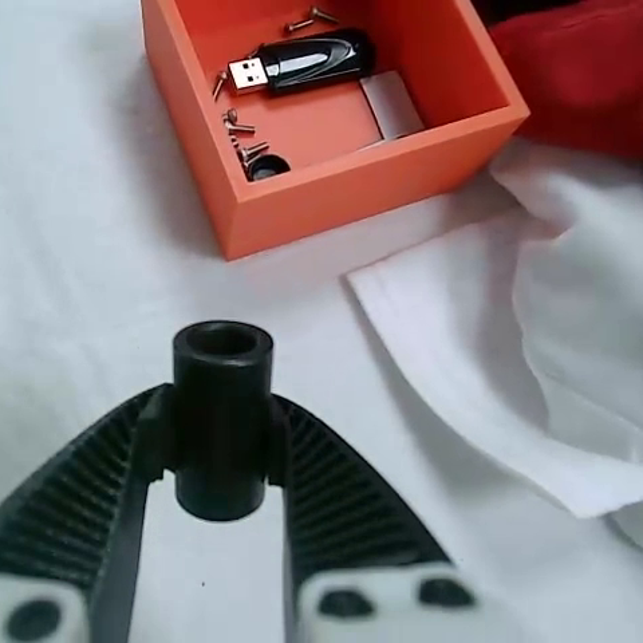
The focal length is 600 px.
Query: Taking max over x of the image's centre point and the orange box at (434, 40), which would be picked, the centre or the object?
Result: the object
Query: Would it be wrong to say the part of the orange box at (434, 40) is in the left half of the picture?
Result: yes
